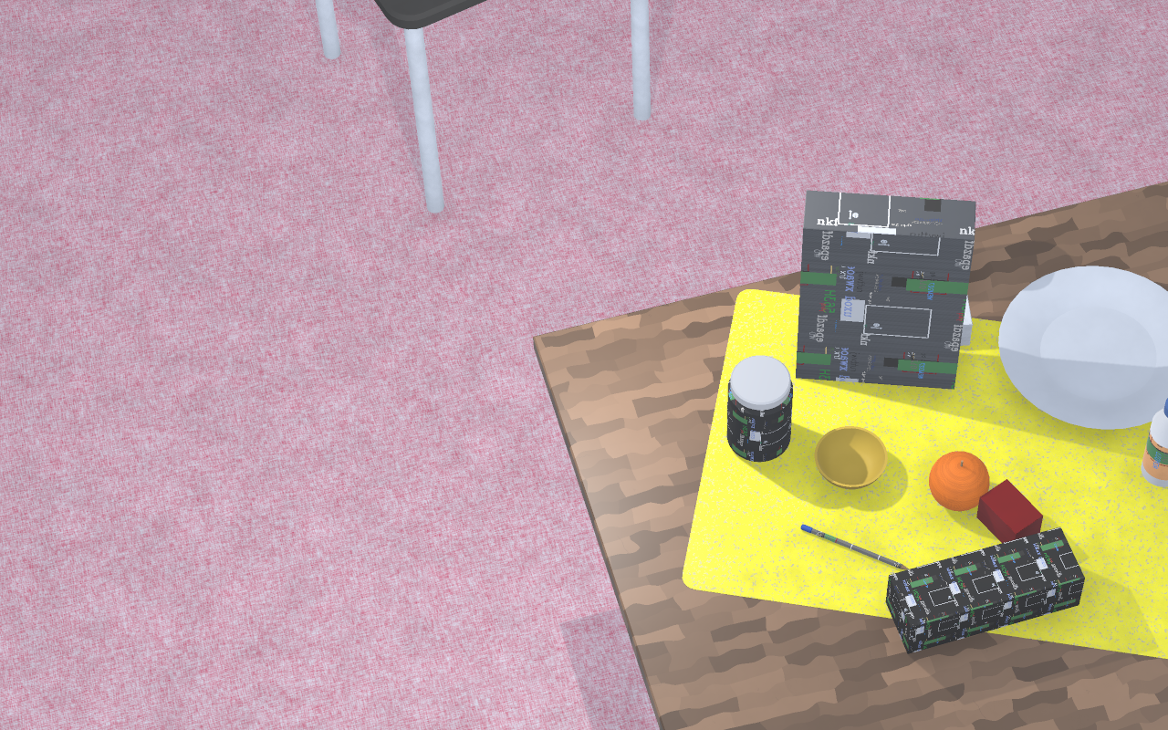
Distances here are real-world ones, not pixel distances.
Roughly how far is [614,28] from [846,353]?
4.652 ft

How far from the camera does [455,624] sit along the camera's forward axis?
12.789 ft

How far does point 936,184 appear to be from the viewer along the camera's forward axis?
4333mm

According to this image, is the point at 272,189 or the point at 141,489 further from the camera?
the point at 272,189

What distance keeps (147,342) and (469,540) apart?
62.9cm

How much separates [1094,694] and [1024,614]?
0.396 ft

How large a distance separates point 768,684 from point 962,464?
1.138ft

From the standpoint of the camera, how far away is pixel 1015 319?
3.35 m

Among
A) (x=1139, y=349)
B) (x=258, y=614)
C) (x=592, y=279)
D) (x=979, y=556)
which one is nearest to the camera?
(x=979, y=556)

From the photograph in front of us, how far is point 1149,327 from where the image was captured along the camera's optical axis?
3343 mm

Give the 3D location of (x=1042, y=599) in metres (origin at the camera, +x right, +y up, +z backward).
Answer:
(0.521, -0.267, -3.088)

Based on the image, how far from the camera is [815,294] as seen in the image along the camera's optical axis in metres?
3.18

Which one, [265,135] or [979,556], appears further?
[265,135]

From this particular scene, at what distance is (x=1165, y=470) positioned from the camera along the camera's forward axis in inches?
125.44

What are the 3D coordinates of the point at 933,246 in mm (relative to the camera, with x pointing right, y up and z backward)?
(396, 134, -3082)

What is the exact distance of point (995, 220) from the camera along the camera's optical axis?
4.29 metres

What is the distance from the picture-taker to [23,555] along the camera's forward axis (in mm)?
3991
